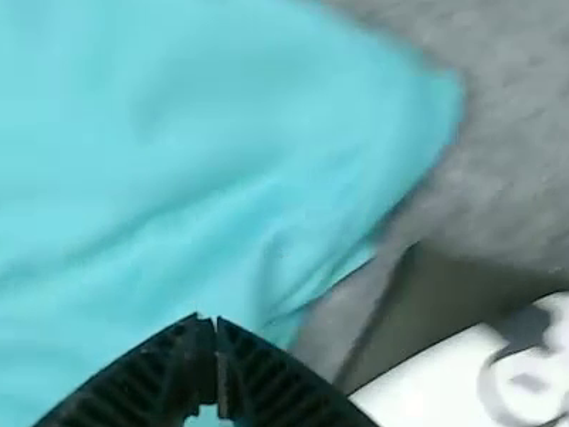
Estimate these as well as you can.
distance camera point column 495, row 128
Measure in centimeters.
20.8
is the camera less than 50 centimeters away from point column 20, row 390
yes
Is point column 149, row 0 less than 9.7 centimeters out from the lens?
no
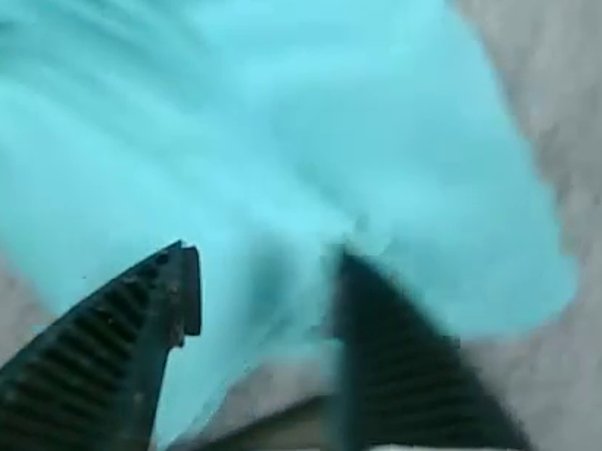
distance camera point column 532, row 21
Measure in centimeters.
16.5
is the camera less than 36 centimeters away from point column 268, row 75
yes
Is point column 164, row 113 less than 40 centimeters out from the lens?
yes
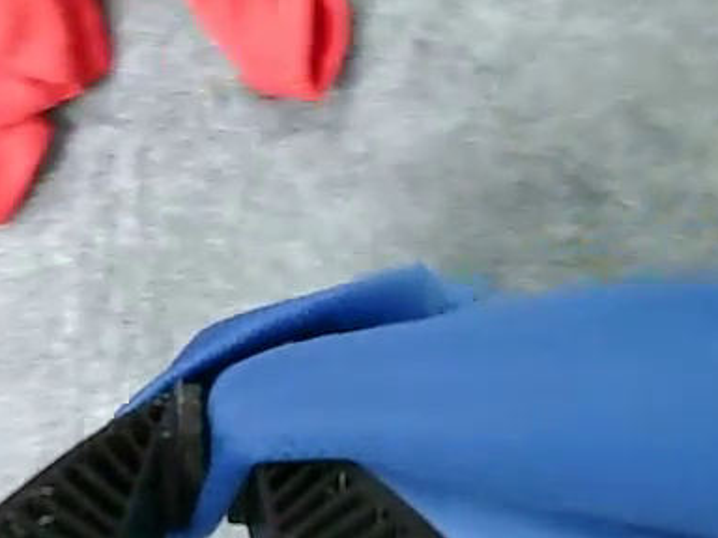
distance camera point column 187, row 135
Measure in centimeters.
28.2
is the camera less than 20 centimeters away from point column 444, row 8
no
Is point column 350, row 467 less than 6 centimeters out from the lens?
no
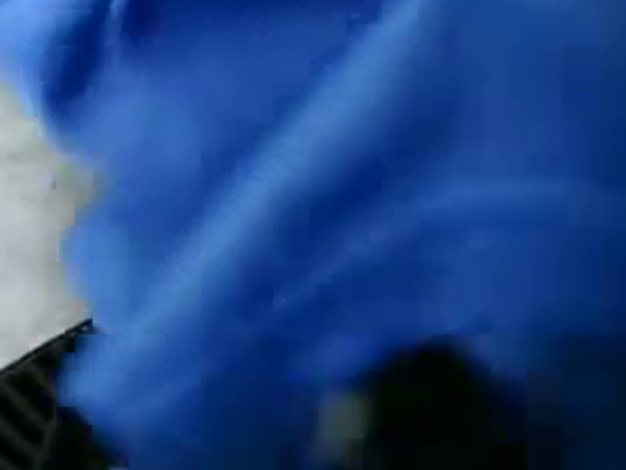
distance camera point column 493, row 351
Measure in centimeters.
11.6
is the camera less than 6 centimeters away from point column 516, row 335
no
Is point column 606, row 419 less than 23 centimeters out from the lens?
yes
